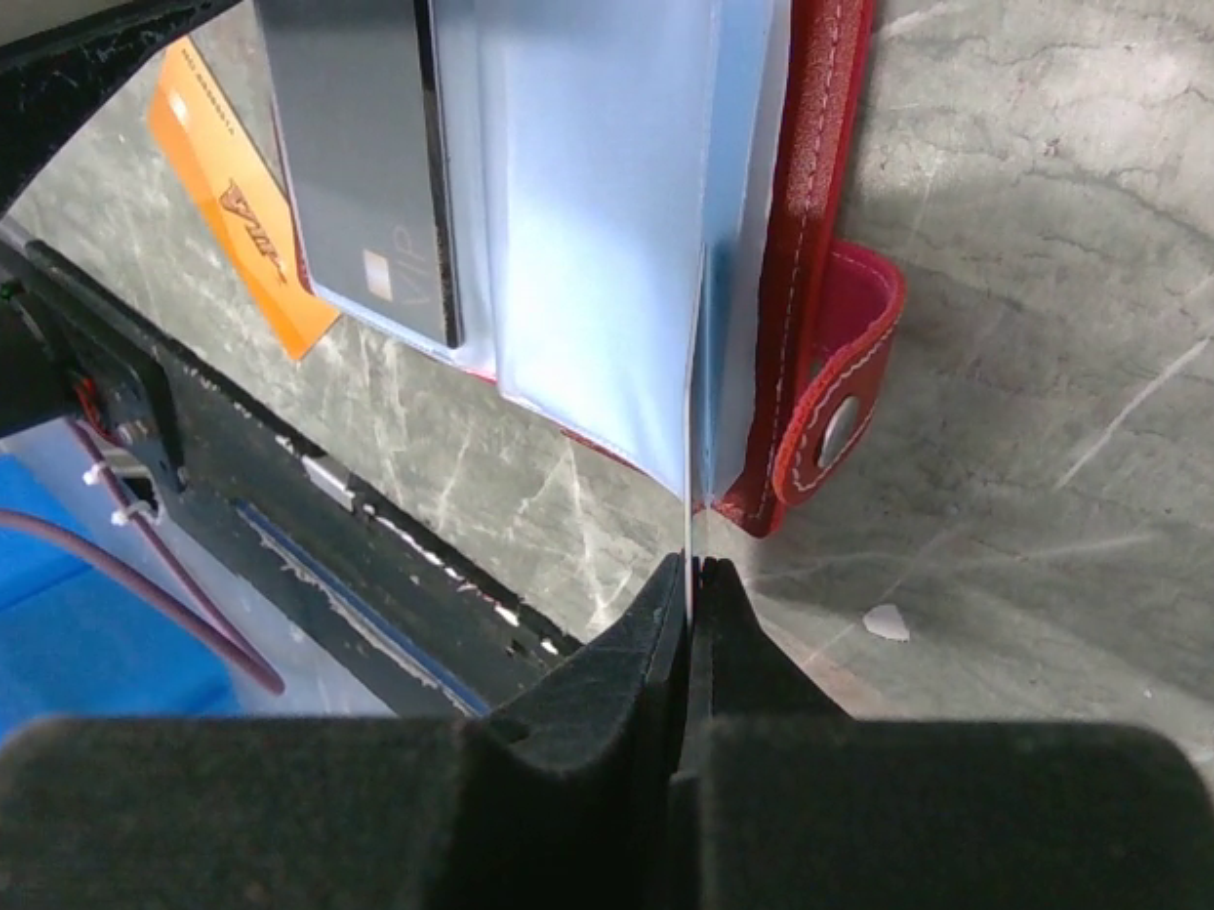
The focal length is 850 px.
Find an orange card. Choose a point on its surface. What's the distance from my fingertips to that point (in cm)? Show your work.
Where the fingertips would meet: pixel (698, 571), depth ≈ 14.9 cm
Orange card: pixel (196, 127), depth ≈ 24.6 cm
Forward = object depth − fingertip depth = 24.6 − 14.9 = 9.7 cm
Right of the fingertips ≈ -15.1 cm
Down from the fingertips ≈ -11.7 cm
Distance = √(forward² + right² + down²) = √(9.7² + (-15.1)² + (-11.7)²) = 21.4 cm
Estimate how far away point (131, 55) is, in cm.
15.6
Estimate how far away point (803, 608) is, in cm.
18.0
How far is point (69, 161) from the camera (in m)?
0.318
